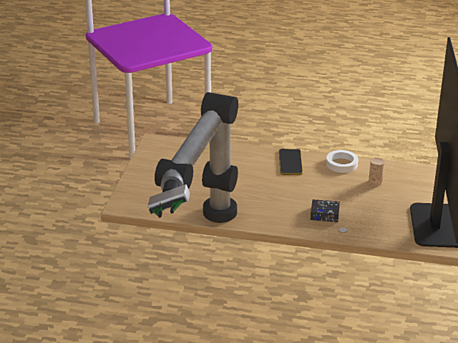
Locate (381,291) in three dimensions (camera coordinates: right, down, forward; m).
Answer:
(0.561, 0.440, 3.916)

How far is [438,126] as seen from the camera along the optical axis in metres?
3.320

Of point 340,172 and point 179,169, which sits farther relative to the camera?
point 340,172

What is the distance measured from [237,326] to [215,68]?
1999mm

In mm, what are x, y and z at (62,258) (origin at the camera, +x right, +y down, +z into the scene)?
(-636, 332, 4073)

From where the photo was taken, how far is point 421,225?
321.1 cm

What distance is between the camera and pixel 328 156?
11.528ft

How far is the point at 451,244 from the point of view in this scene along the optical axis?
10.267 ft

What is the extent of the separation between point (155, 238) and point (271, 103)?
3.946ft

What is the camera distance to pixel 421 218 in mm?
3243

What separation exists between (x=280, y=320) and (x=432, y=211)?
831mm

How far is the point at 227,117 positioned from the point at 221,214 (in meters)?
0.340

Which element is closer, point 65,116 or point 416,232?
point 416,232

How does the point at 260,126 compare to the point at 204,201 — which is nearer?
the point at 204,201

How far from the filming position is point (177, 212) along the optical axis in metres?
3.279

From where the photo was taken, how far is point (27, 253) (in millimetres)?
4099

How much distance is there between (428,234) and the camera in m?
3.171
